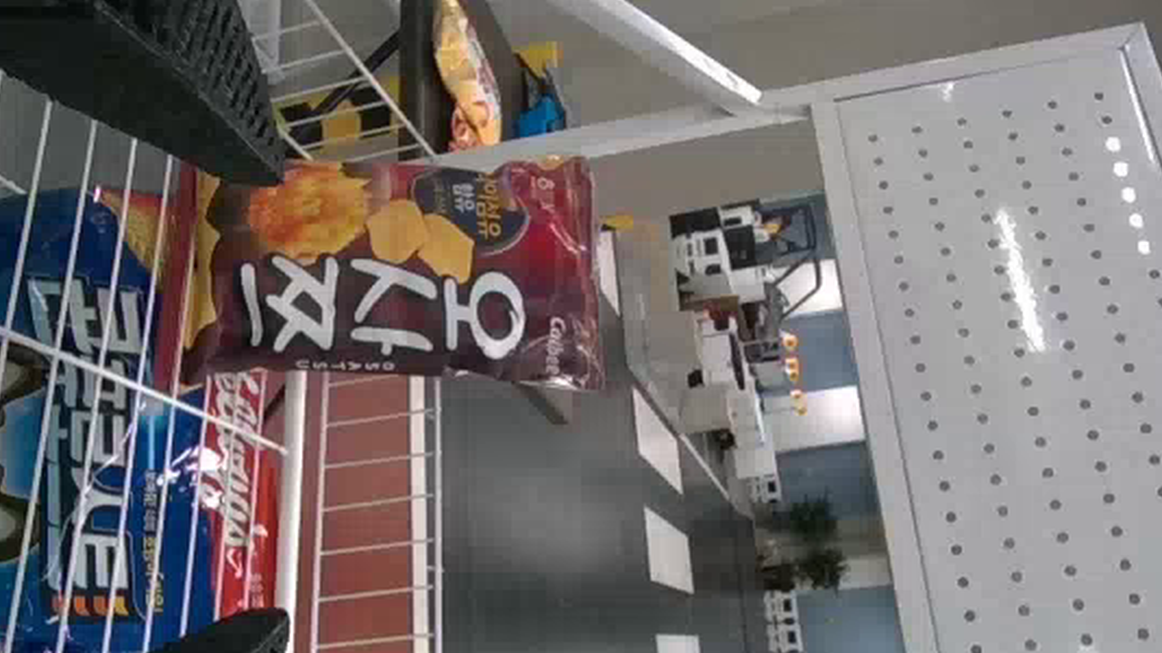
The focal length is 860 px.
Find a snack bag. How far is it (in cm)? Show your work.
Position in the image: (390, 266)
Opposite edges: (188, 274), (595, 274)
Span in the image = 595 − 188 = 407 px
Real span ≈ 23.0 cm
Depth = focal length × real span / span in the image = 860 × 23.0 / 407 = 48.6 cm
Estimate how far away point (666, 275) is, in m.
7.33
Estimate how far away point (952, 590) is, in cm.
41.9
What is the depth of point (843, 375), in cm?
863.8
